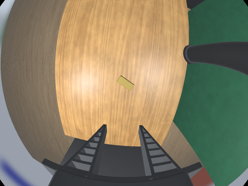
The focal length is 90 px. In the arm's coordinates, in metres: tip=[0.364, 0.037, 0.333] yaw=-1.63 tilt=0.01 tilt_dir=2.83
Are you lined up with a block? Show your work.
Block: at (125, 83)
Spot straight below the gripper: (124, 83)
Gap right in the image ~ 0.005 m
Gap up in the image ~ 0.001 m
Image right, in the arm's axes = (cos(yaw), sin(yaw)) = (cos(-1.63), sin(-1.63)) = (-0.059, -0.998)
Image up, in the arm's axes = (-sin(yaw), cos(yaw)) = (0.998, -0.059)
Move = gap right * image right + gap up * image up = 0.005 * (-0.059, -0.998) + 0.001 * (0.998, -0.059) = (0.001, -0.005) m
New position = tip + move = (0.364, 0.037) + (0.001, -0.005) = (0.365, 0.032) m
Length of the move = sqrt(0.001**2 + (-0.005)**2) = 0.005 m
Lined up (within 0.02 m)? 0.005 < 0.02, so yes
